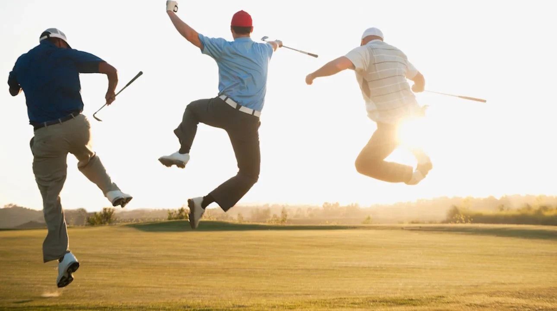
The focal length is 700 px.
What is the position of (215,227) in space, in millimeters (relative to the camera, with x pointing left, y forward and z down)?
(2974, 32812, 3370)

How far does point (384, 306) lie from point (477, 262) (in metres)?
9.10

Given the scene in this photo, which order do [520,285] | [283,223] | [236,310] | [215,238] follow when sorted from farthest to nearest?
[283,223] → [215,238] → [520,285] → [236,310]

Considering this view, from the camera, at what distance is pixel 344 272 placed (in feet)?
57.3

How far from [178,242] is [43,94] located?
16.8 m

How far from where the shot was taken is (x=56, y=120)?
820cm

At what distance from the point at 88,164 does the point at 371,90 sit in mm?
3556

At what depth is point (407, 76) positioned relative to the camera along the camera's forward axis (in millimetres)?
8781

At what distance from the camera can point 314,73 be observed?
750cm

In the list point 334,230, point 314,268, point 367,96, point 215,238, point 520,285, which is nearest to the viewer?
point 367,96

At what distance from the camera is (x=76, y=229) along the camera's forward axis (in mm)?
30656

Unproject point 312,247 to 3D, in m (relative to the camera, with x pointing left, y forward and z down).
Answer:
(-1.13, 23.36, 3.09)

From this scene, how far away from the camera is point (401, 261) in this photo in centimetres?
1988

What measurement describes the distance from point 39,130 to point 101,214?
95.9 feet

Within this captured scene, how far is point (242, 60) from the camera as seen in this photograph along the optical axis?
742cm

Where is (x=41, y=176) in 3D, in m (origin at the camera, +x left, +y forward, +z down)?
(2.93, 8.63, 0.26)

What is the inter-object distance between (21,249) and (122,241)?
3.90m

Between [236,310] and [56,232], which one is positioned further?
[236,310]

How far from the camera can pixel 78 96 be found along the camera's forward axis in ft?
27.2

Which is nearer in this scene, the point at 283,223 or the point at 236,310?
the point at 236,310

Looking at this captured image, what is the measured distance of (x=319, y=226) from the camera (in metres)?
34.4

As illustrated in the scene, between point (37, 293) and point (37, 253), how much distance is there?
26.2ft

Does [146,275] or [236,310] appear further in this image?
[146,275]
